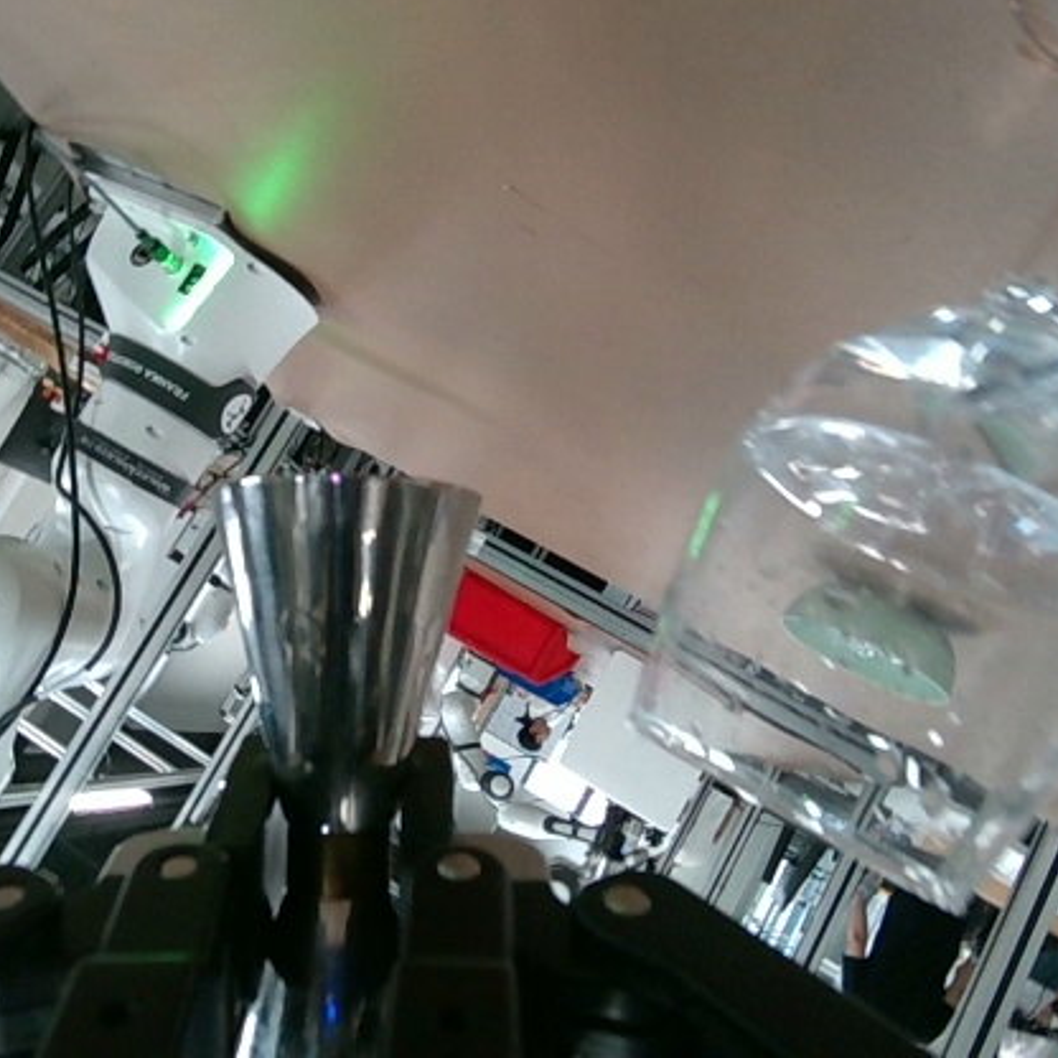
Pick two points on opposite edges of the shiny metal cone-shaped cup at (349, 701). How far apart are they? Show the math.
Real size: about 5.0 cm
Opposite edges: (349, 476), (349, 832)
Size in pixels = 832 - 476 = 356 px
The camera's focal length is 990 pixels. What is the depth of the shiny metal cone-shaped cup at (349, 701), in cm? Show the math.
Depth = focal length * real size / size in pixels = 990 * 5.0 / 356 = 13.9 cm
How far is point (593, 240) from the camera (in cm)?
47.0
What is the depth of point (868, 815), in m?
0.19
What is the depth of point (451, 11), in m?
0.36
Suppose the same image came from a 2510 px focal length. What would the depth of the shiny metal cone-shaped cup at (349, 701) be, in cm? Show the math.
Depth = focal length * real size / size in pixels = 2510 * 5.0 / 356 = 35.3 cm
